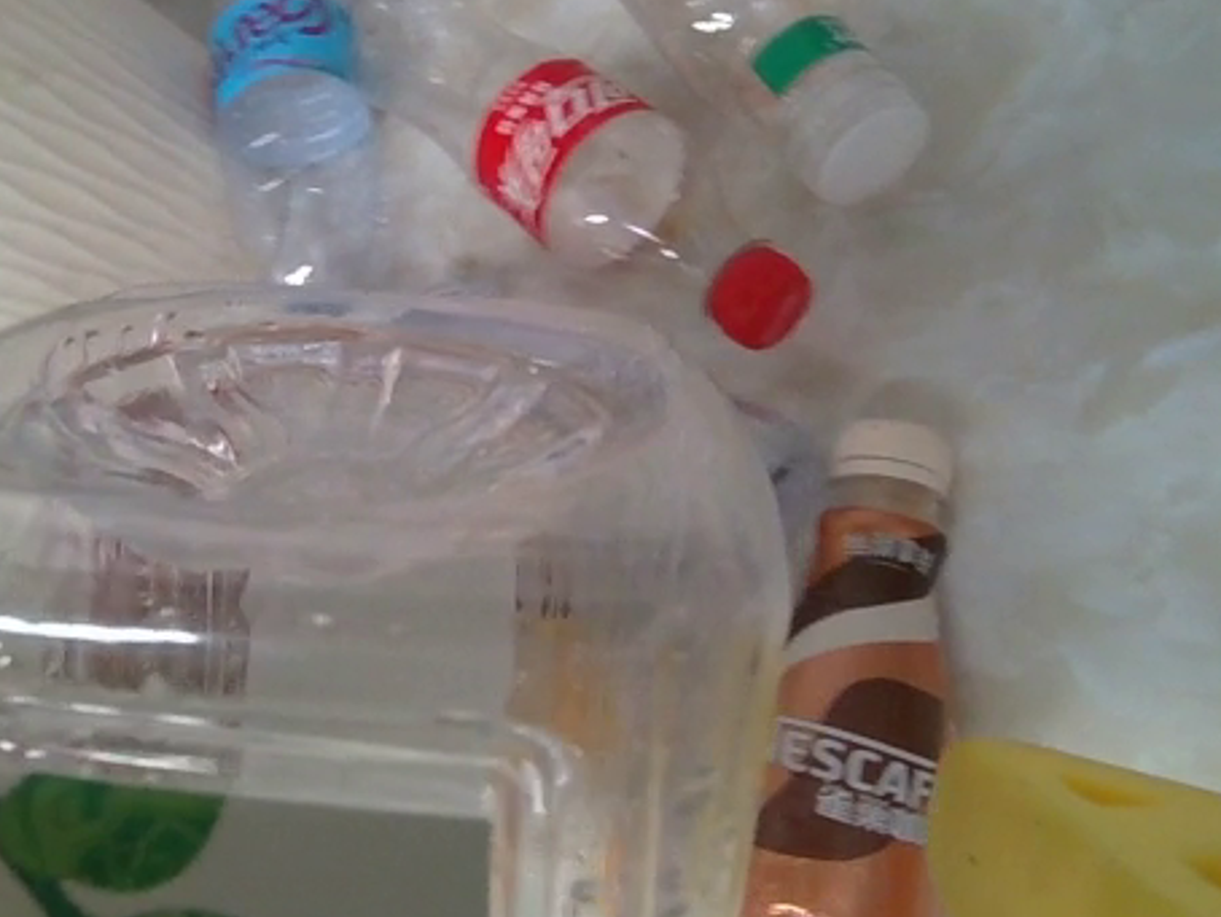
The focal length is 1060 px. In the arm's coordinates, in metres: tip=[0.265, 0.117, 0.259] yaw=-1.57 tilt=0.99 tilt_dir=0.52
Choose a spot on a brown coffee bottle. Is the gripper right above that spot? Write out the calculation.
Brown coffee bottle: pixel (859, 789)
Going straight down, the gripper lands at: (1020, 785)
Error right in the picture ≈ -0.026 m
Error up in the picture ≈ -0.001 m
Picture right, in the arm's axes = (cos(yaw), sin(yaw)) = (cos(-1.57), sin(-1.57)) = (0.001, -1.000)
Picture up, in the arm's axes = (-sin(yaw), cos(yaw)) = (1.000, 0.001)
Move = error right · picture right + error up · picture up = -0.026 · (0.001, -1.000) + (-0.001) · (1.000, 0.001) = (-0.001, 0.026) m
Target = tip + move = (0.265, 0.117) + (-0.001, 0.026) = (0.264, 0.143) m
Length of the move = √((-0.001)² + 0.026²) = 0.026 m
Lined up (within 0.02 m)? 0.026 ≥ 0.02, so no
